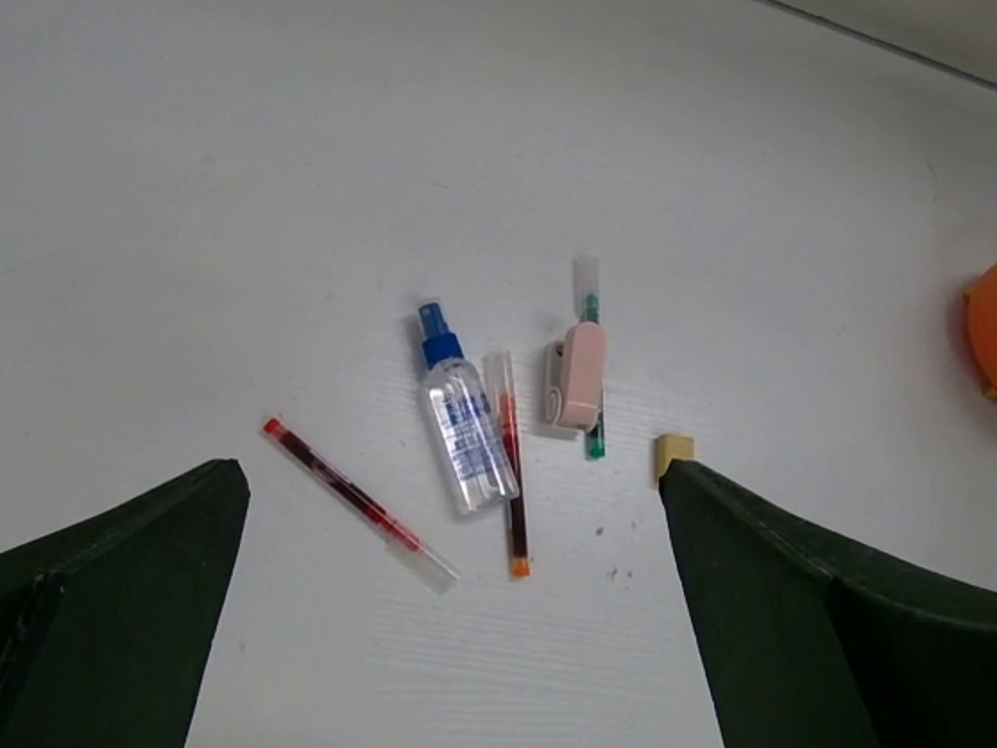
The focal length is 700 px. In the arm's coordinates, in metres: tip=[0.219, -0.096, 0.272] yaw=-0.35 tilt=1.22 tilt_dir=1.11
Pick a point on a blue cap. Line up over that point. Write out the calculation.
Blue cap: at (443, 344)
Going straight down, the gripper lands at: (340, 571)
Offset right in the image ≈ 0.051 m
Offset up in the image ≈ 0.131 m
Image right, in the arm's axes = (cos(yaw), sin(yaw)) = (cos(-0.35), sin(-0.35)) = (0.939, -0.343)
Image up, in the arm's axes = (-sin(yaw), cos(yaw)) = (0.343, 0.939)
Move = offset right · image right + offset up · image up = 0.051 · (0.939, -0.343) + 0.131 · (0.343, 0.939) = (0.093, 0.106) m
Target = tip + move = (0.219, -0.096) + (0.093, 0.106) = (0.312, 0.010) m
Distance to move = √(0.093² + 0.106²) = 0.141 m
Lined up to begin with (within 0.02 m)? 0.141 ≥ 0.02, so no
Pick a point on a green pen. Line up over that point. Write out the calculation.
Green pen: at (586, 271)
Going straight down, the gripper lands at: (340, 571)
Offset right in the image ≈ 0.158 m
Offset up in the image ≈ 0.206 m
Image right, in the arm's axes = (cos(yaw), sin(yaw)) = (cos(-0.35), sin(-0.35)) = (0.939, -0.343)
Image up, in the arm's axes = (-sin(yaw), cos(yaw)) = (0.343, 0.939)
Move = offset right · image right + offset up · image up = 0.158 · (0.939, -0.343) + 0.206 · (0.343, 0.939) = (0.219, 0.139) m
Target = tip + move = (0.219, -0.096) + (0.219, 0.139) = (0.438, 0.043) m
Distance to move = √(0.219² + 0.139²) = 0.259 m
Lined up to begin with (within 0.02 m)? 0.259 ≥ 0.02, so no
